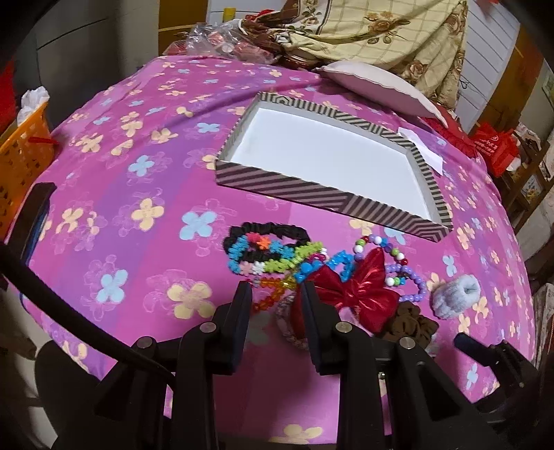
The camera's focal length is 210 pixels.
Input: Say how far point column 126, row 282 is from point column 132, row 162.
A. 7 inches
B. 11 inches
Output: A
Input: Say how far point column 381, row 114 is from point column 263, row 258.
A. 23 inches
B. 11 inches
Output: A
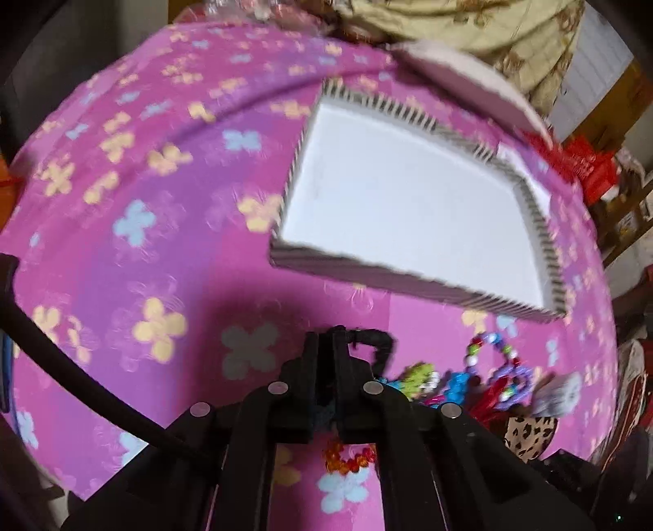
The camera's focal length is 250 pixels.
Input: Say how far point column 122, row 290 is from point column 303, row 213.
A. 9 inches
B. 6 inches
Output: B
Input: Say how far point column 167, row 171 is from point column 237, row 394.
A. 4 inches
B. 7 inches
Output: B
